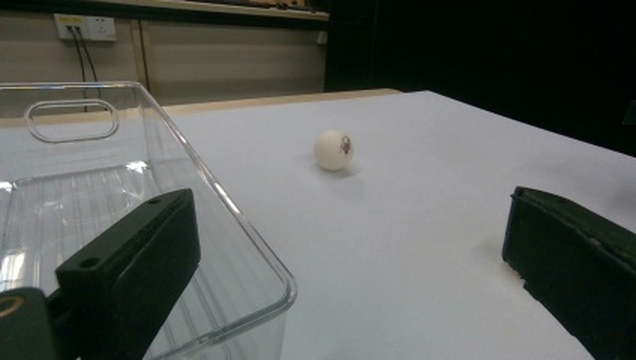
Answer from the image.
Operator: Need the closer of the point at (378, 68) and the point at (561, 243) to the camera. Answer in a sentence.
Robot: The point at (561, 243) is in front.
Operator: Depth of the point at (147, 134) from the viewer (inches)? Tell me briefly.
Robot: Estimated at 10.7 inches.
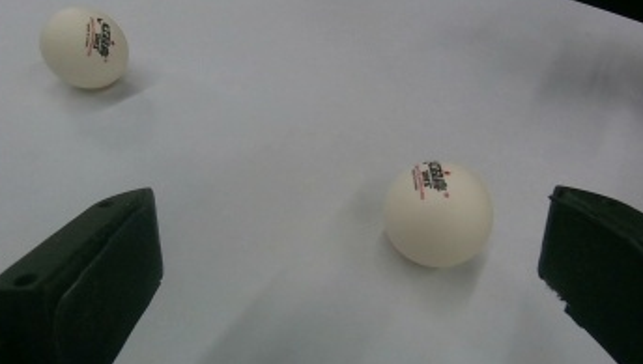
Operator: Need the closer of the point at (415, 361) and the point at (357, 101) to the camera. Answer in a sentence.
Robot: The point at (415, 361) is in front.
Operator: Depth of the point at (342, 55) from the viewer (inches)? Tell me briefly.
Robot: Estimated at 11.0 inches.
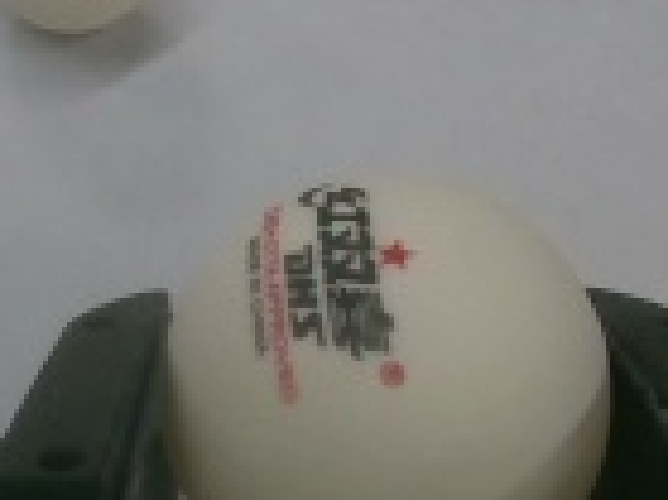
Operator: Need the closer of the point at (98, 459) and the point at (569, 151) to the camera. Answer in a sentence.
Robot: The point at (98, 459) is in front.
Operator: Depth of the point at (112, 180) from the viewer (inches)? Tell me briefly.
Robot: Estimated at 8.3 inches.
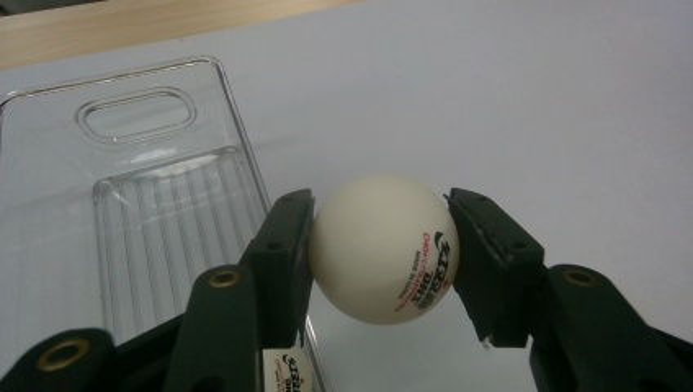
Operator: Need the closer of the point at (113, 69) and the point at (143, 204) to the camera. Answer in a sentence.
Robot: The point at (143, 204) is in front.
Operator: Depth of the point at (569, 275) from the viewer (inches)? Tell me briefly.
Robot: Estimated at 2.6 inches.
